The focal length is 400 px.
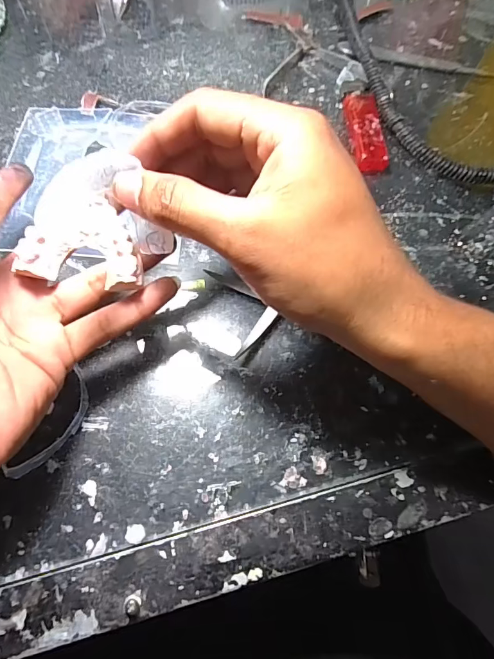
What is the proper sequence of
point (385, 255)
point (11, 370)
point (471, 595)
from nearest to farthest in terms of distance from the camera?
1. point (385, 255)
2. point (11, 370)
3. point (471, 595)

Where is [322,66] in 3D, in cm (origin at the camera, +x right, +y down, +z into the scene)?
(6.4, -22.1, 34.5)

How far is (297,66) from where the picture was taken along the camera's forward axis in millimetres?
344

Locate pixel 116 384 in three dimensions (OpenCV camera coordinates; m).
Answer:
(-0.076, 0.033, 0.235)

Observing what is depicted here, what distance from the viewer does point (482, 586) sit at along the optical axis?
2.625ft

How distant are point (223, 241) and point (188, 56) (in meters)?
0.28

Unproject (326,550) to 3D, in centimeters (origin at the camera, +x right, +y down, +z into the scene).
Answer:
(4.1, 11.6, 20.8)

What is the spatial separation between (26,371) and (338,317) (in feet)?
0.46

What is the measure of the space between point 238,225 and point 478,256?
209mm

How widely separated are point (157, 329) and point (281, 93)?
0.23m

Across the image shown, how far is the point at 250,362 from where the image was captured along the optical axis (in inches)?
9.65

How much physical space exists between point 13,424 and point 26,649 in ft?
0.36

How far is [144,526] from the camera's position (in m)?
0.21

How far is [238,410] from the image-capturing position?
0.23 m

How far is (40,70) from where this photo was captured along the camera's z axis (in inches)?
12.97

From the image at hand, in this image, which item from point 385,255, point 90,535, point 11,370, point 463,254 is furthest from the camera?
point 463,254

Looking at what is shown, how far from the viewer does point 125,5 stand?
0.36 m

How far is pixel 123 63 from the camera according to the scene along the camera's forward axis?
33.8 cm

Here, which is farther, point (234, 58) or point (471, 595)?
point (471, 595)

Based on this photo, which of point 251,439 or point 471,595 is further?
point 471,595

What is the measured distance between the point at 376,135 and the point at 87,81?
233mm

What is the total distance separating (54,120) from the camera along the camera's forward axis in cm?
30.4
